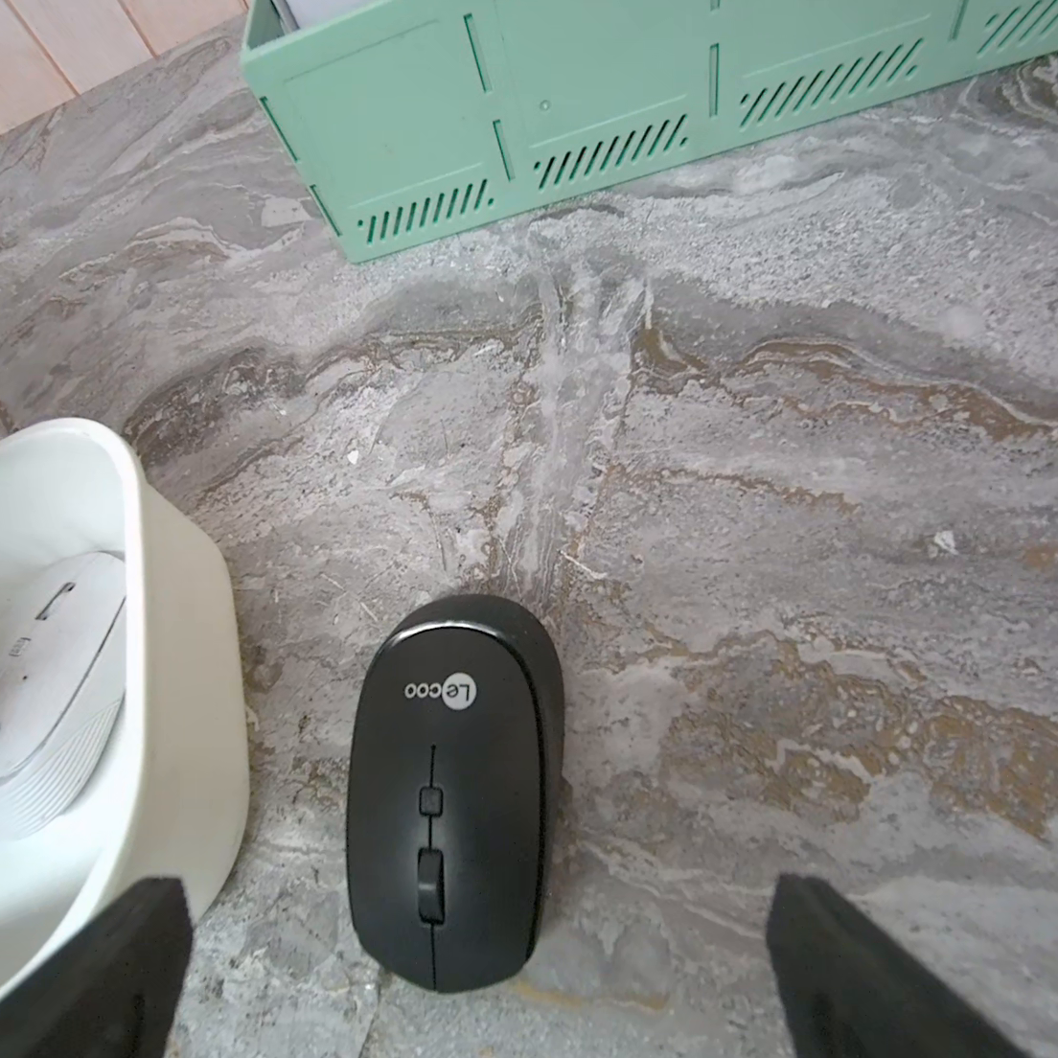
**How wide do my fingers need to spread to hold the black mouse?
1) 58 mm
2) 30 mm**
1)

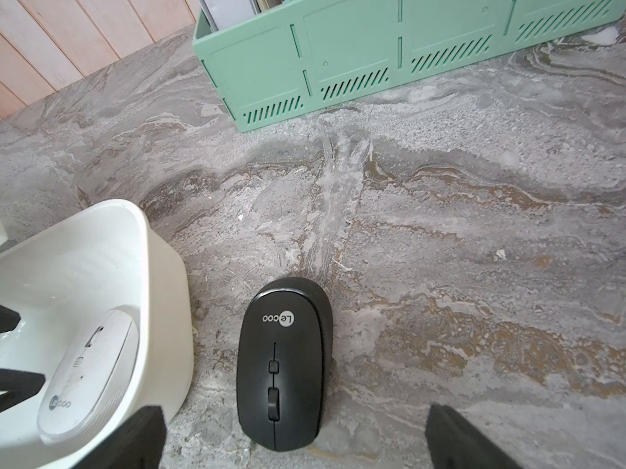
**How wide do my fingers need to spread to hold the oval black mouse?
1) 35 mm
2) 58 mm
3) 22 mm
4) 94 mm**
2)

